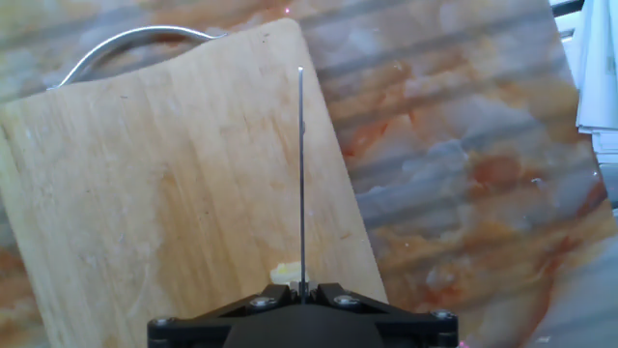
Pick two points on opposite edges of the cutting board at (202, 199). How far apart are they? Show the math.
Real size ≈ 23.1 cm
Opposite edges: (23, 255), (341, 157)
Size in pixels = √((341 - 23)² + (255 - 157)²) = 333 px
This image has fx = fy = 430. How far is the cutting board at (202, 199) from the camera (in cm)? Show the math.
Depth = focal length · real size / size in pixels = 430 · 23.1 / 333 = 29.8 cm
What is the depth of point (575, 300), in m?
0.34
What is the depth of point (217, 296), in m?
0.31
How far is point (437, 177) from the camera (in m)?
0.34
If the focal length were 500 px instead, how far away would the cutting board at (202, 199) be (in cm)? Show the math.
Depth = focal length · real size / size in pixels = 500 · 23.1 / 333 = 34.7 cm
